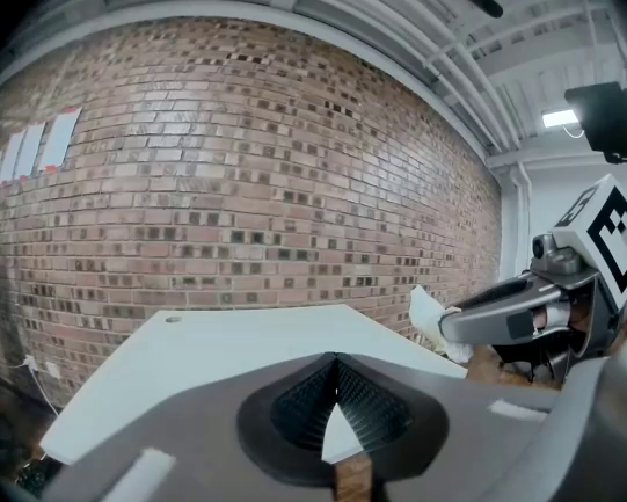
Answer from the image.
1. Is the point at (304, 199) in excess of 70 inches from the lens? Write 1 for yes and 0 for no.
0
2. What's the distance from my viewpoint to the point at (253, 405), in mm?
~49 millimeters
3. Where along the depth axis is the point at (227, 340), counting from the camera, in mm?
~418 millimeters
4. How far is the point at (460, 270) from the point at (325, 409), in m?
~1.795 meters
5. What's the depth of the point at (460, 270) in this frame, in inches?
~50.2 inches
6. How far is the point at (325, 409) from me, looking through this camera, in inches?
~3.1 inches
